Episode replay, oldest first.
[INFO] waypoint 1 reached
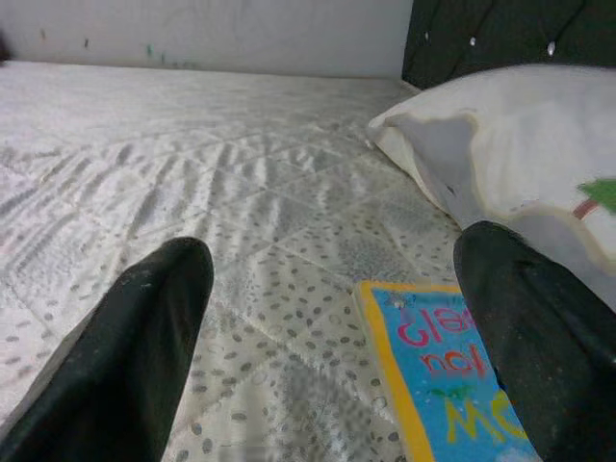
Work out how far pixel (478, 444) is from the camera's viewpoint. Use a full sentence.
From the lens, pixel (478, 444) is about 227 mm away.
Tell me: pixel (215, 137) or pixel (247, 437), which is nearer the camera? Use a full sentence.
Looking at pixel (215, 137) and pixel (247, 437), what sits nearer the lens is pixel (247, 437).
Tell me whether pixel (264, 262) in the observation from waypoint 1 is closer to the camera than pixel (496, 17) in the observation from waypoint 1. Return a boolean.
True
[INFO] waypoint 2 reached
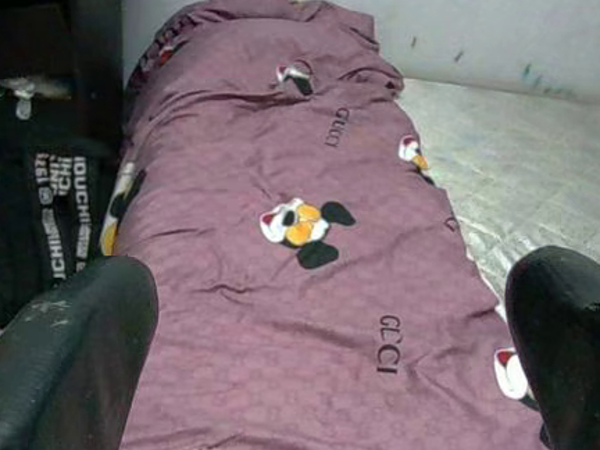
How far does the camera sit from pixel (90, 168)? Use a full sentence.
The image puts pixel (90, 168) at a depth of 1013 mm.
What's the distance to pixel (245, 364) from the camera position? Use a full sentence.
The estimated depth of pixel (245, 364) from the camera is 542 mm.
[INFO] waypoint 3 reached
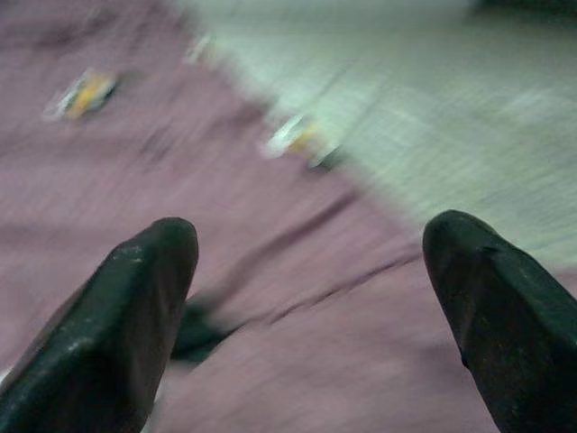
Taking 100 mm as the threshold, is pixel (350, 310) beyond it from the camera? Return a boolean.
True
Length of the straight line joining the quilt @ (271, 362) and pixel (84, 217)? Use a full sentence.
Measured point to point, the quilt @ (271, 362) and pixel (84, 217) are 190 mm apart.
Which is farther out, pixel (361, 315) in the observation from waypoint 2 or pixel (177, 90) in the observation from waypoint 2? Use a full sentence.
Depth comparison of pixel (361, 315) in the observation from waypoint 2 and pixel (177, 90) in the observation from waypoint 2: the farther is pixel (177, 90) in the observation from waypoint 2.
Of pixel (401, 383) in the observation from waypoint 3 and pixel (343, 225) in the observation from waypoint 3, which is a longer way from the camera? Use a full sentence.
Of pixel (401, 383) in the observation from waypoint 3 and pixel (343, 225) in the observation from waypoint 3, the one sitting further away is pixel (343, 225) in the observation from waypoint 3.
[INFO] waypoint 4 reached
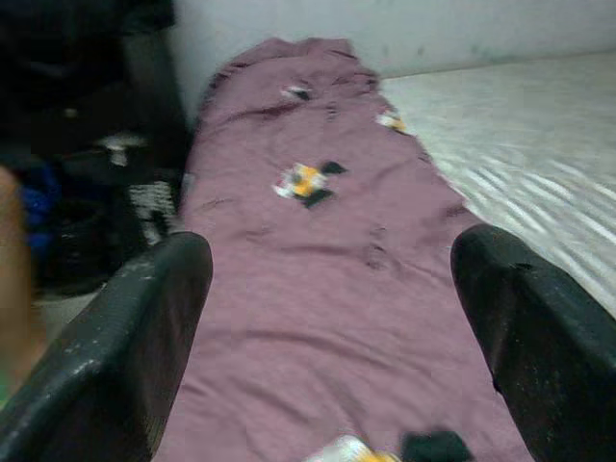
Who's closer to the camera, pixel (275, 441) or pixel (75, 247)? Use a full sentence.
Between pixel (275, 441) and pixel (75, 247), the one more in the foreground is pixel (275, 441).
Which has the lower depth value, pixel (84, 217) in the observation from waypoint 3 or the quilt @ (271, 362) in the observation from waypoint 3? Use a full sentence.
Measured from the camera, the closer of pixel (84, 217) in the observation from waypoint 3 and the quilt @ (271, 362) in the observation from waypoint 3 is the quilt @ (271, 362) in the observation from waypoint 3.
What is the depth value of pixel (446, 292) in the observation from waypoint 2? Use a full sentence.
Looking through the camera, pixel (446, 292) in the observation from waypoint 2 is about 669 mm away.
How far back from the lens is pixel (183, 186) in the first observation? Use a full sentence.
The depth of pixel (183, 186) in the first observation is 502 mm.
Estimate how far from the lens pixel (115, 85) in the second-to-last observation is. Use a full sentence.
Relative to the camera, pixel (115, 85) in the second-to-last observation sits at a depth of 544 mm.
